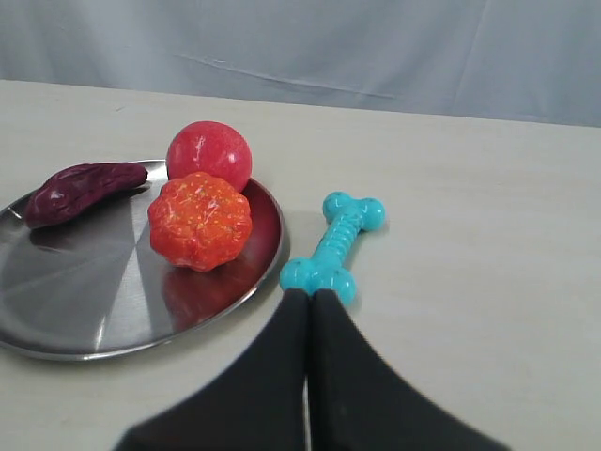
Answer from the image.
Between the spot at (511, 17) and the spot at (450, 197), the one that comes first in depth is the spot at (450, 197).
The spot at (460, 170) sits 53.4 cm from the camera.
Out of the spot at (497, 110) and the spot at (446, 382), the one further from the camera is the spot at (497, 110).
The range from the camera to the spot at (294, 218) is 45.2 cm.
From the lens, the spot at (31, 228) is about 42.7 cm away.
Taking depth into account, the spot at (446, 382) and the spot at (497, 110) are 86.3 cm apart.
